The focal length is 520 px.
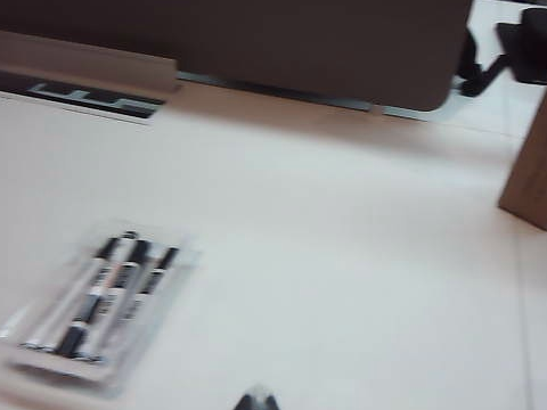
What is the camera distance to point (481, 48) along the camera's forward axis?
101.8 centimetres

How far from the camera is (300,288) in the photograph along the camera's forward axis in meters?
0.512

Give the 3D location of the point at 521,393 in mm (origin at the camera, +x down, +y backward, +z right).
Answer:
(156, -422, 205)

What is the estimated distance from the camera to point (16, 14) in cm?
87.9

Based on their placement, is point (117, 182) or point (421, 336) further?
point (117, 182)

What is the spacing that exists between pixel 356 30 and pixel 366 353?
461 mm

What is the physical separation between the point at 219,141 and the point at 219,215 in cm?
16.3

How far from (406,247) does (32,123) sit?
1.792ft

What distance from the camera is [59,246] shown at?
555mm

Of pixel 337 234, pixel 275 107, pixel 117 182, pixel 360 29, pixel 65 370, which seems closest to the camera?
pixel 65 370

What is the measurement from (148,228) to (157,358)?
0.172 meters

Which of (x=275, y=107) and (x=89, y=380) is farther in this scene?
(x=275, y=107)

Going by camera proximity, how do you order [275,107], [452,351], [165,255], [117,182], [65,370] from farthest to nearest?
1. [275,107]
2. [117,182]
3. [165,255]
4. [452,351]
5. [65,370]

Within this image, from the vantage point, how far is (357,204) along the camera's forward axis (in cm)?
62.1

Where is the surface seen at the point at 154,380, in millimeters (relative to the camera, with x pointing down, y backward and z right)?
(142, -429, -95)

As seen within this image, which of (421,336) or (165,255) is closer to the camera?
(421,336)

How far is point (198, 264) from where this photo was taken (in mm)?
537

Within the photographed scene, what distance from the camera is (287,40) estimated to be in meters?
0.760

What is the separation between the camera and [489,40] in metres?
1.053

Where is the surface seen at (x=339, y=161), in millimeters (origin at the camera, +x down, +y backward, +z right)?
(-60, -696, 89)

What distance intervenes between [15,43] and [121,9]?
0.204m

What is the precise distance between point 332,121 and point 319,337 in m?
0.404

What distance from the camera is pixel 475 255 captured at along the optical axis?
554mm
